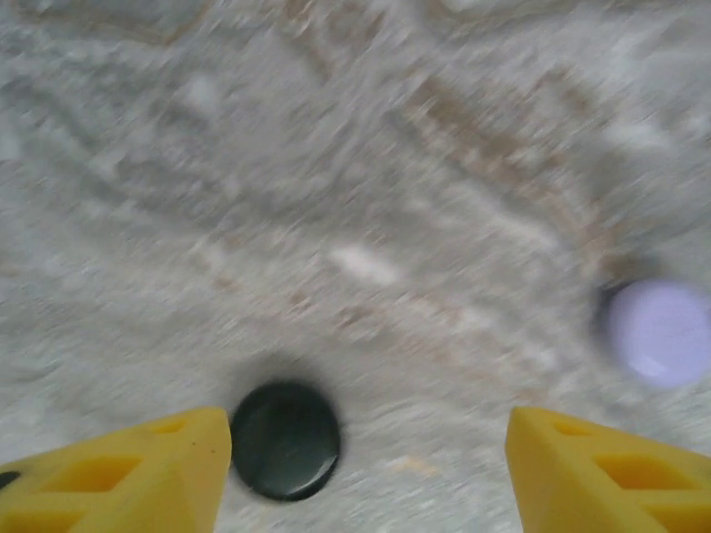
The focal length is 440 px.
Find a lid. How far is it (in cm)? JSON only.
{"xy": [284, 430], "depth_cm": 17.5}
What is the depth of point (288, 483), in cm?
17.3
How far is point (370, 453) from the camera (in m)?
0.196
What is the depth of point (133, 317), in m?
0.194
